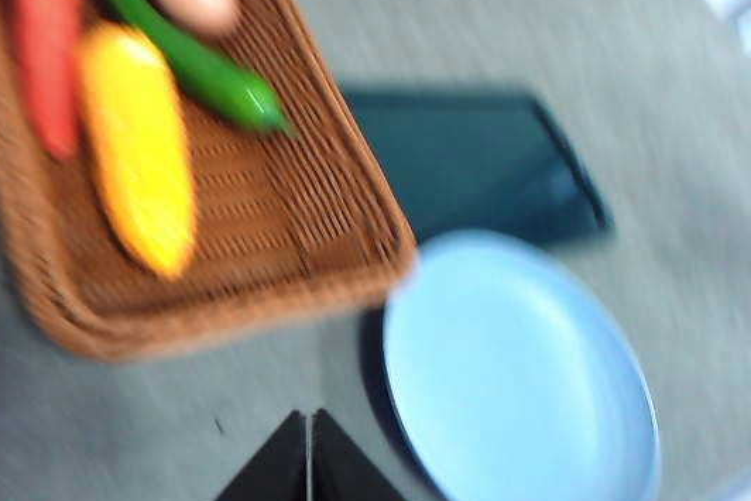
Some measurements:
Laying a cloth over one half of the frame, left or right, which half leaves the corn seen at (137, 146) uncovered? right
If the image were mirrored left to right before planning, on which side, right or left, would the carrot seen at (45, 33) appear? right
